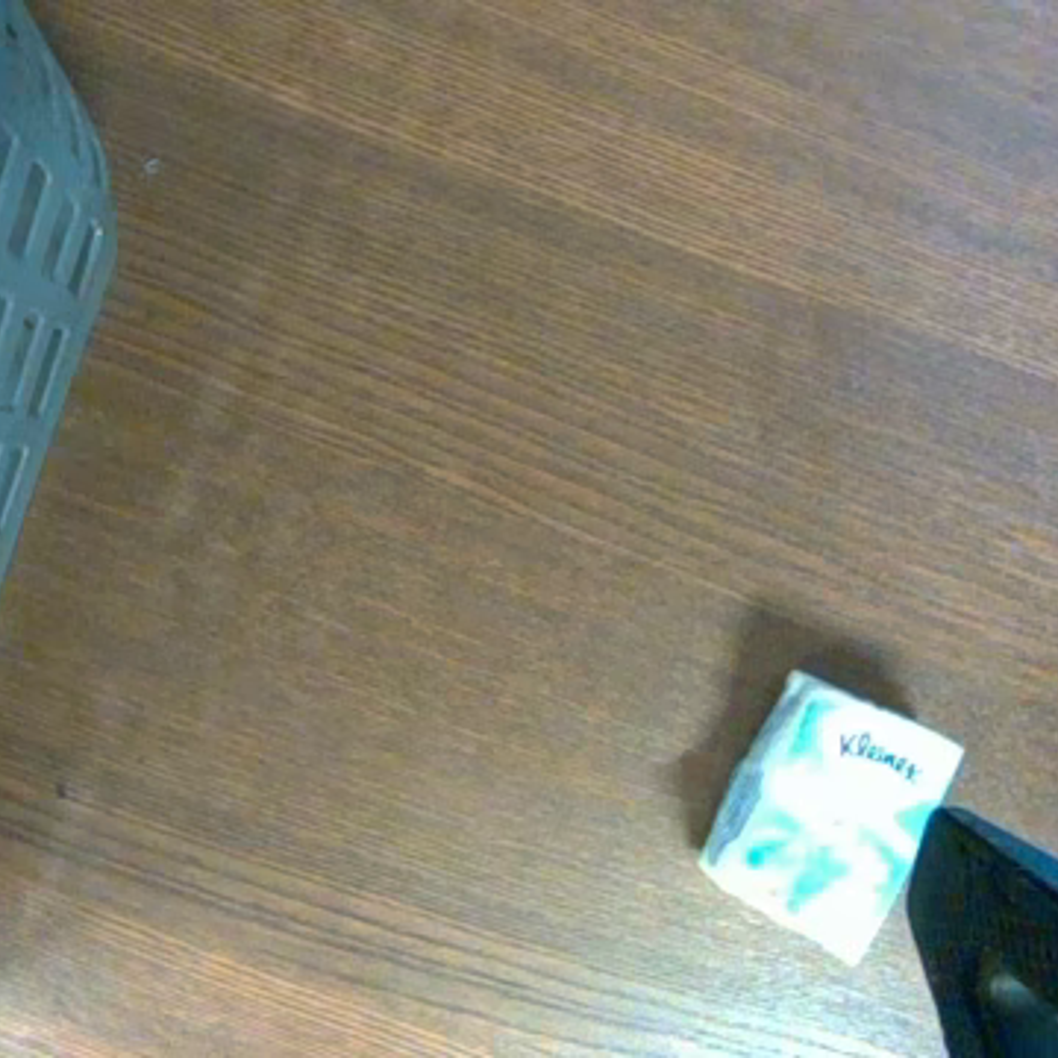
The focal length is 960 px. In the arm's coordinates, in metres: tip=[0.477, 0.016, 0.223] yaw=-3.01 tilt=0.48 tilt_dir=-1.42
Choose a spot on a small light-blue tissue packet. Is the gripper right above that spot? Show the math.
Small light-blue tissue packet: at (847, 768)
Going straight down, the gripper lands at: (453, 643)
Gap right in the image ≈ 0.124 m
Gap up in the image ≈ -0.035 m
Image right, in the arm's axes = (cos(yaw), sin(yaw)) = (cos(-3.01), sin(-3.01)) = (-0.991, -0.131)
Image up, in the arm's axes = (-sin(yaw), cos(yaw)) = (0.131, -0.991)
Move = gap right × image right + gap up × image up = 0.124 × (-0.991, -0.131) + (-0.035) × (0.131, -0.991) = (-0.127, 0.018) m
New position = tip + move = (0.477, 0.016) + (-0.127, 0.018) = (0.350, 0.034) m
Distance to move = √((-0.127)² + 0.018²) = 0.128 m
Lined up (within 0.02 m)? 0.128 ≥ 0.02, so no
